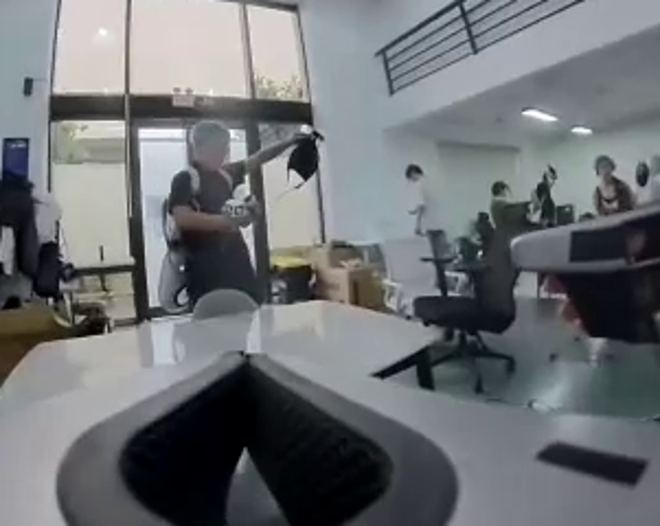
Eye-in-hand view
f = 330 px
Query: depth of point x=384, y=7
Result: Maybe 497 cm.
Query: What is the depth value of point x=29, y=16?
Result: Its depth is about 219 cm.
Query: Answer this for the image: point x=384, y=147 closer to the camera than point x=64, y=40?
Result: no
